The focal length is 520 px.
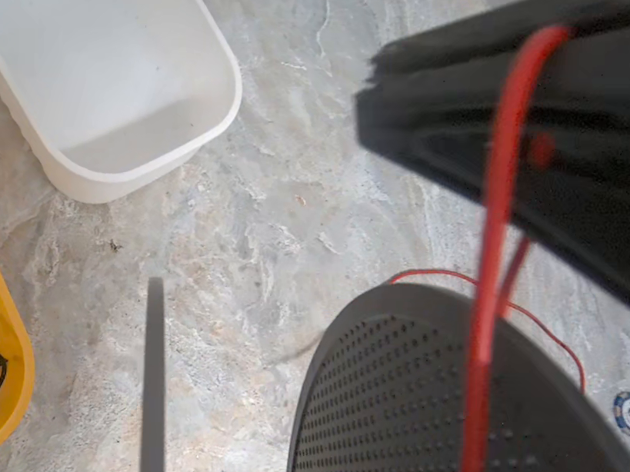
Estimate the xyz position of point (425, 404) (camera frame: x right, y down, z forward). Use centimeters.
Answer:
(2.3, 3.6, 12.8)

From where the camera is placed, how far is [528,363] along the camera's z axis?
0.334 ft

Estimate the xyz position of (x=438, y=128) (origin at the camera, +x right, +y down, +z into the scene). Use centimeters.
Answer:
(2.1, -1.9, 12.0)

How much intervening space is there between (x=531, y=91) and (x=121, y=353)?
0.318 meters

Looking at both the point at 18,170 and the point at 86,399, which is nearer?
the point at 86,399

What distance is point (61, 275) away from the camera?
1.138ft

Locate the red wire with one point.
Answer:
(479,391)

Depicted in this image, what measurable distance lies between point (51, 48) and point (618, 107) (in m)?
0.412

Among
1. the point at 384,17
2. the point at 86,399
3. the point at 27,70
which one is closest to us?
the point at 86,399

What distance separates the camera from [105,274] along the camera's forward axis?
366 mm

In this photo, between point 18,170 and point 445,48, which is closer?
point 445,48

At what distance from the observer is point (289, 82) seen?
1.712 ft

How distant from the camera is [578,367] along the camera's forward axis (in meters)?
0.596

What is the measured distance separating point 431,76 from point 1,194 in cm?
33.3

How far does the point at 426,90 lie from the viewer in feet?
0.384

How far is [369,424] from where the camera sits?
0.149m

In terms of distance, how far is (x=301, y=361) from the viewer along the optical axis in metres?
0.434

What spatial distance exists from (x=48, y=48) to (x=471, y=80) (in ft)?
1.275
